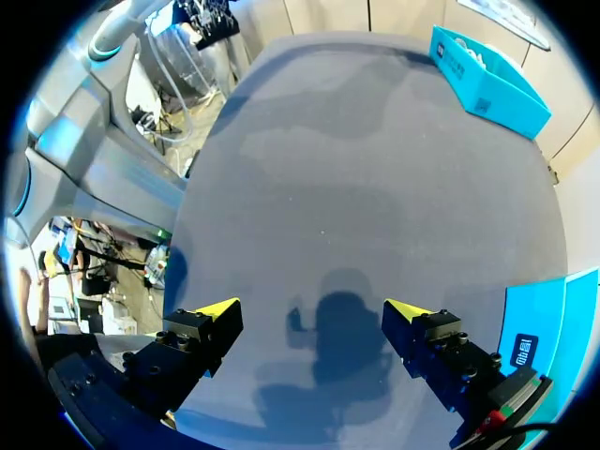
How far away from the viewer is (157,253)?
2.627 ft

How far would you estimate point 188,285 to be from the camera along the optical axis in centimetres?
30.2

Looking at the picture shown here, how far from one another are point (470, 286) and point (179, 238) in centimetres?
52.8

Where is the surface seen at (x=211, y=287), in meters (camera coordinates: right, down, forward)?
(-0.172, 0.096, 0.294)

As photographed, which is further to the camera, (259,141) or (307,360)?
(259,141)

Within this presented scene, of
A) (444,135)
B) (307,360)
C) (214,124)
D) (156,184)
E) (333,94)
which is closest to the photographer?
(307,360)

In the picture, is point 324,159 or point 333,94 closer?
point 324,159

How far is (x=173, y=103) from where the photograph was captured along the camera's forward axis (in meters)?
1.874

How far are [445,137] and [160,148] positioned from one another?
100.60 inches

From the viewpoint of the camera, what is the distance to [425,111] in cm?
32.2

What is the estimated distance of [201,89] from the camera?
1.722 meters

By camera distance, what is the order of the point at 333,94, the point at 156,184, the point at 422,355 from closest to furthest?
the point at 422,355 < the point at 333,94 < the point at 156,184

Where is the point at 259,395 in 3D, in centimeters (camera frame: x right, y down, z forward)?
(-8.8, 26.9, 23.0)

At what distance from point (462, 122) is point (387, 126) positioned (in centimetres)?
20.3

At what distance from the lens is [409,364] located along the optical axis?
7.5 cm

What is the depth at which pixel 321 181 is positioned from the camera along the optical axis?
0.312 metres

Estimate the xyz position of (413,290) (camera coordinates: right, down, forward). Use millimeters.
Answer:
(142, 84, 242)

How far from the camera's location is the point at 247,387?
23.6 centimetres

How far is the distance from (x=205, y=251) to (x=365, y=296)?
274mm

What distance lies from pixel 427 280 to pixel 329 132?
30.4cm

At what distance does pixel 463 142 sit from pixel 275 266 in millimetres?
437

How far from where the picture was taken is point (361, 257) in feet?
0.882

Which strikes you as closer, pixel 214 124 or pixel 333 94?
pixel 333 94
